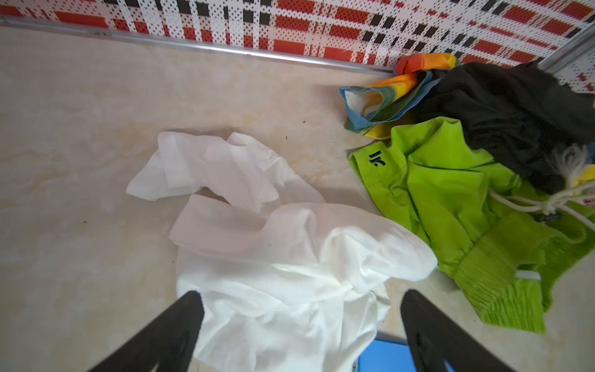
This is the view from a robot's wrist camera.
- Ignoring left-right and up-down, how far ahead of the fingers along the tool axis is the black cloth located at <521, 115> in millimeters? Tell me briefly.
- The black cloth located at <521, 115> is 217 millimeters ahead.
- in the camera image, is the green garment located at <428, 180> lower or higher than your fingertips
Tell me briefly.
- In the camera image, the green garment located at <428, 180> appears higher than the fingertips.
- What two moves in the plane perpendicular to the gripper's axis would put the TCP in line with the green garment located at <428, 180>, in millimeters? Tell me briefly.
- Move 195 millimeters right and 48 millimeters down.
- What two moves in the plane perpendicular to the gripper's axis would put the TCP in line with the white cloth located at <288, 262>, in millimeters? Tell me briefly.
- It's 10 millimeters left and 59 millimeters down.
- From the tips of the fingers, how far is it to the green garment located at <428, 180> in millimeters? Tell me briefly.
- Something like 296 millimeters.
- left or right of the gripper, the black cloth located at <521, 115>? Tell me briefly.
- Pretty sure it's right.
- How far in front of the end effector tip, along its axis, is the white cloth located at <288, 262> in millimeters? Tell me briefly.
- 80 millimeters from the fingertips.
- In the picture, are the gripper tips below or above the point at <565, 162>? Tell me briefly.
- In the picture, the gripper tips are below the point at <565, 162>.
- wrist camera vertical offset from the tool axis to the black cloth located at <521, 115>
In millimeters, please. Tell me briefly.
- 41 millimeters up in the tool frame.
